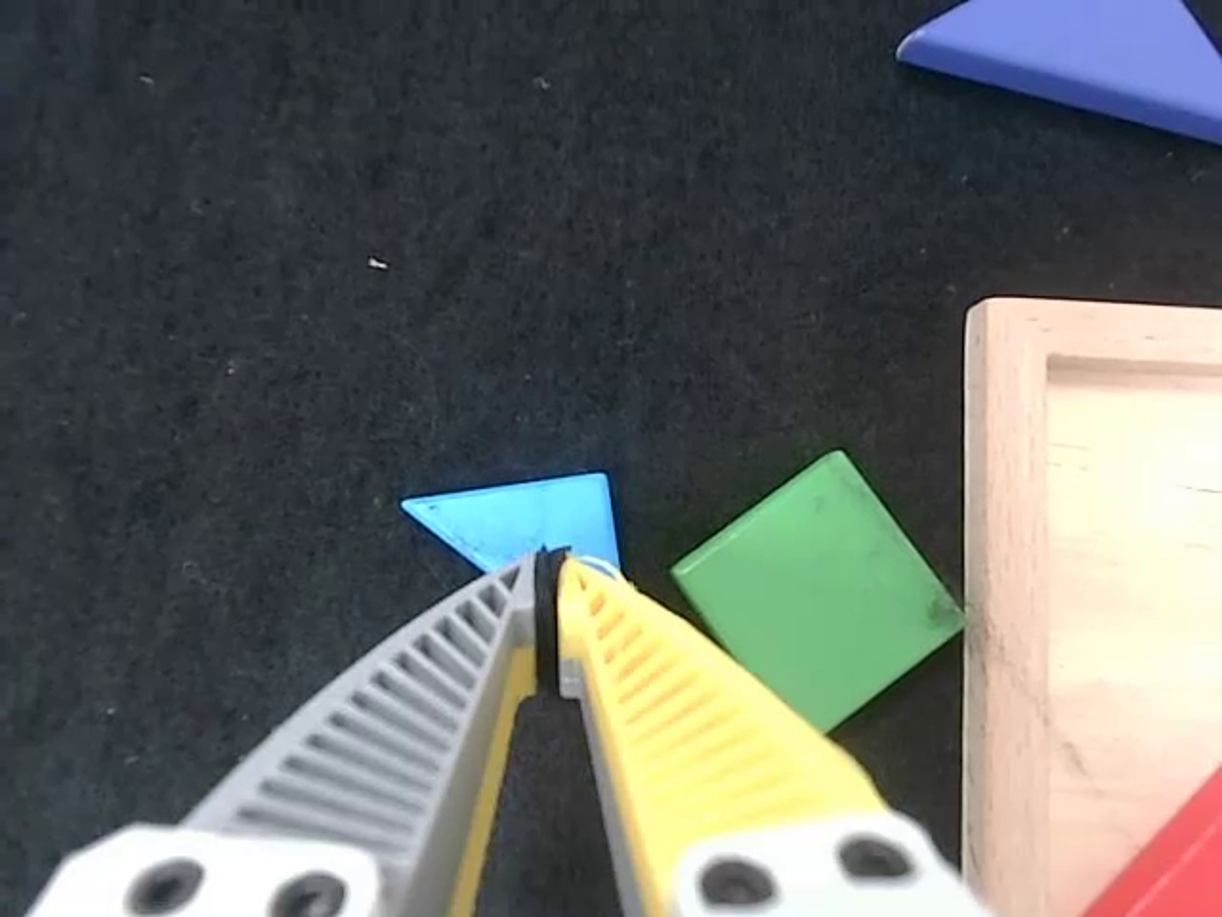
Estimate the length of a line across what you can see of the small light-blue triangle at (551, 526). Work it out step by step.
True size: about 2.8 cm
Edge pixels: (443, 542), (613, 518)
Size in the image = sqrt((613 - 443)^2 + (542 - 518)^2) = 172 px
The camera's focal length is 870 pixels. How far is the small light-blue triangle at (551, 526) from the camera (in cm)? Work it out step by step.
Depth = focal length * true size / size in the image = 870 * 2.8 / 172 = 14.2 cm
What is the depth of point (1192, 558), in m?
0.149
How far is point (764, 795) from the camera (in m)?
0.081
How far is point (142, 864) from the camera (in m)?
0.069
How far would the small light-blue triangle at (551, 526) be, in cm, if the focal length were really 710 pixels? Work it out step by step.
Depth = focal length * true size / size in the image = 710 * 2.8 / 172 = 11.6 cm
